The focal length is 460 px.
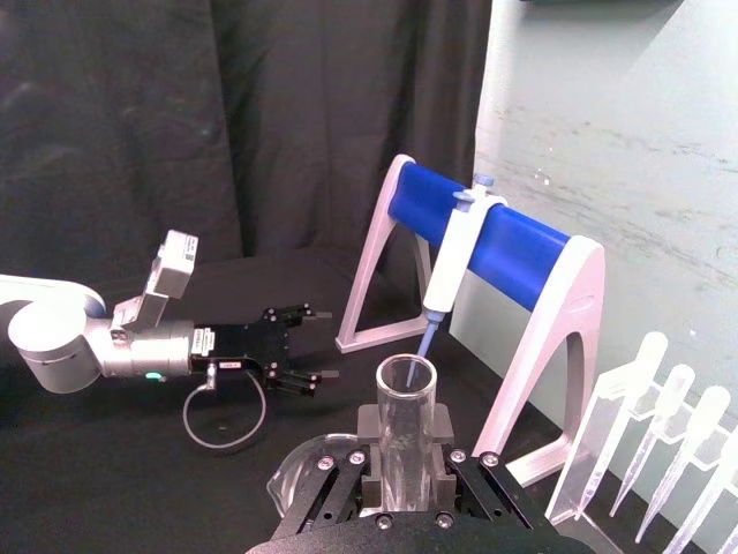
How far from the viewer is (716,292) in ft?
2.055

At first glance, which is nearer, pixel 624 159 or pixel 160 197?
pixel 624 159

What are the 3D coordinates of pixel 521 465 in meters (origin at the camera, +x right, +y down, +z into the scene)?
(0.163, 0.199, 0.478)

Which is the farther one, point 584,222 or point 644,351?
point 584,222

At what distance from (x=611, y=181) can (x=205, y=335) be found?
0.654 meters

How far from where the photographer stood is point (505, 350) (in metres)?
1.041

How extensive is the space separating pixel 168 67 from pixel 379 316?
0.503 metres

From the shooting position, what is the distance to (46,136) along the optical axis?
664 millimetres

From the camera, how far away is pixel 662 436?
309 millimetres

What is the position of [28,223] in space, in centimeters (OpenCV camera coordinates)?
(-53.3, -8.6, 70.6)

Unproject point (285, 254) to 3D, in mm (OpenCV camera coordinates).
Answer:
(-166, -47, 914)

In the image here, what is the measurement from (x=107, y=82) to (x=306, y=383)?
54.7 cm

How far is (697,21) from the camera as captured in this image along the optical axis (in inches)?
23.19

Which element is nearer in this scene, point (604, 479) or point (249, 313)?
point (604, 479)

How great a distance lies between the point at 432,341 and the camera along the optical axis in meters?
0.689

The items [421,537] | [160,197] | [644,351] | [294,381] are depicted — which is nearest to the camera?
[421,537]

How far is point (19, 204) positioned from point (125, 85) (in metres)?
0.246

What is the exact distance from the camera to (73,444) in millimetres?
482

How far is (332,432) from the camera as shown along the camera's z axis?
0.521 metres

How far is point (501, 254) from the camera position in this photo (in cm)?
41.7

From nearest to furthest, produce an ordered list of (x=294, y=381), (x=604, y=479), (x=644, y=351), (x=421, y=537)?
(x=421, y=537)
(x=644, y=351)
(x=294, y=381)
(x=604, y=479)

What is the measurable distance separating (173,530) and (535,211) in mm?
766

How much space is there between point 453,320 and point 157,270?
925mm
